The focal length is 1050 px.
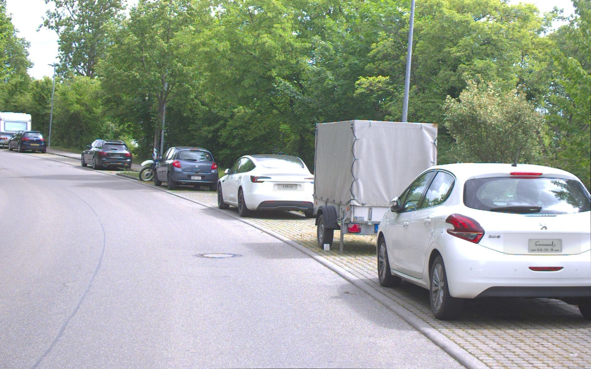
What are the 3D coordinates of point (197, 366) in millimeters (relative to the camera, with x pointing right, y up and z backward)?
(-722, -1380, -7902)

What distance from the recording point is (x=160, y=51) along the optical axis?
43344mm

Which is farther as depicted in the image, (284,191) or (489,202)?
(284,191)

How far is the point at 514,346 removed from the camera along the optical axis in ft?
28.4

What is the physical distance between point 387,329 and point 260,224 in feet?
40.9

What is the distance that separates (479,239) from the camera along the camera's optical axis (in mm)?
9429

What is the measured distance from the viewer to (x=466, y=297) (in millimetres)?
9380

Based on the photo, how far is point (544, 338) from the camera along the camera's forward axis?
29.7 ft

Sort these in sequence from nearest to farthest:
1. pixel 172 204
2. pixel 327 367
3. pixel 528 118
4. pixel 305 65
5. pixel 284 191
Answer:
pixel 327 367, pixel 528 118, pixel 284 191, pixel 172 204, pixel 305 65

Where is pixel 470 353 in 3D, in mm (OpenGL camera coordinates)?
(1394, -1353, -8292)

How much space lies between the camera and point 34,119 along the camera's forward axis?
240ft

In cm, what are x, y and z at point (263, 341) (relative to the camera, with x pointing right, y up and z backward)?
(-25, -136, -897)

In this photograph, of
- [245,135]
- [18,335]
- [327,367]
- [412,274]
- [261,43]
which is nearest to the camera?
[327,367]

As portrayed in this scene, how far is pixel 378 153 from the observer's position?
1578 centimetres

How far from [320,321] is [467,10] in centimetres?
1846

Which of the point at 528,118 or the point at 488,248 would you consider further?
the point at 528,118

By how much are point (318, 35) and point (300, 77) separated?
5.68ft

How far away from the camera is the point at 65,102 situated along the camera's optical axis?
7633 cm

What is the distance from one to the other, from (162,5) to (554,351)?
3770 cm

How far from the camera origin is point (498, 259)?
9.29 metres

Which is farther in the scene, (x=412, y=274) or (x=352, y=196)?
(x=352, y=196)

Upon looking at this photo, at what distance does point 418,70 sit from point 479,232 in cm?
1954

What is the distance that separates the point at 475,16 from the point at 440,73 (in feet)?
6.27
